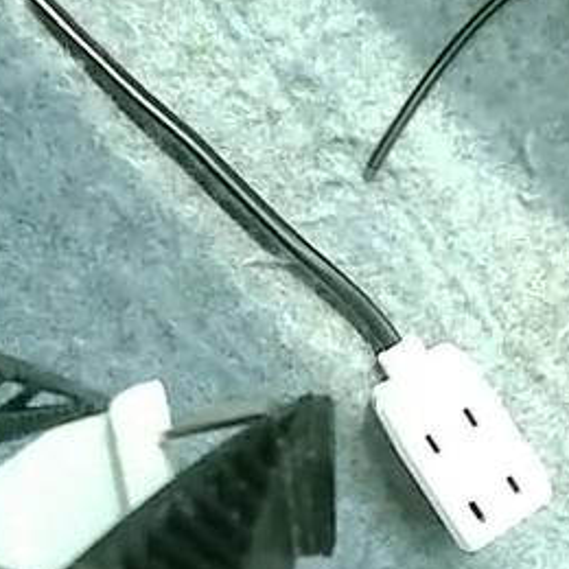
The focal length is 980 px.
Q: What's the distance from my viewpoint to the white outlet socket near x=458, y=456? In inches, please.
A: Close to 10.0 inches.
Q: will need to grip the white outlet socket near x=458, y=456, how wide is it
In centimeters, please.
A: Around 2.9 centimeters across.
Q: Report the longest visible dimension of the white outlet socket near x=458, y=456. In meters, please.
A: 0.056 meters.
